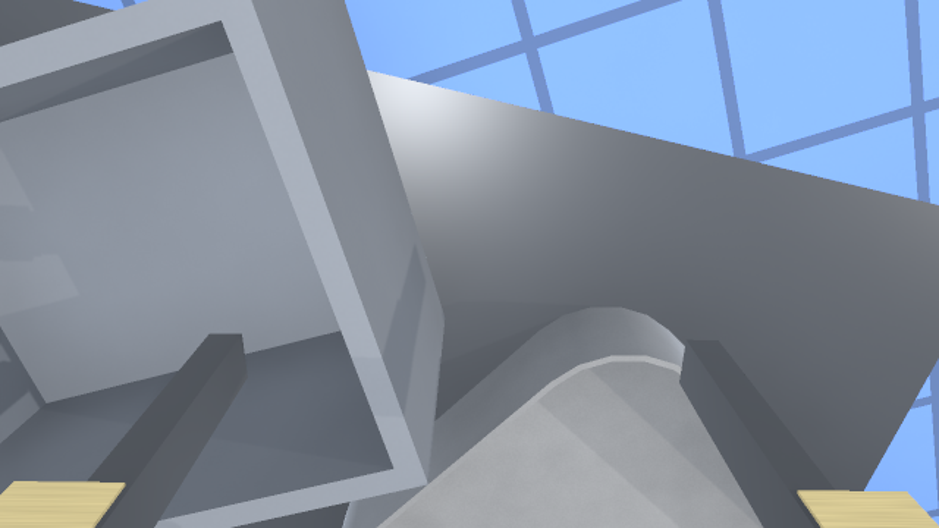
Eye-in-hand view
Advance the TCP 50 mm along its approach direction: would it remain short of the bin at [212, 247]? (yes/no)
yes
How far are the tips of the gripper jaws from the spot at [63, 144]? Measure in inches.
6 in
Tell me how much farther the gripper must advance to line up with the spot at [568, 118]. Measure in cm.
7 cm
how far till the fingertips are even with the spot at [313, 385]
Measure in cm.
3 cm
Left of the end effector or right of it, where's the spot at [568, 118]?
right
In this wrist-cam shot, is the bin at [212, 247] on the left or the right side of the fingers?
left
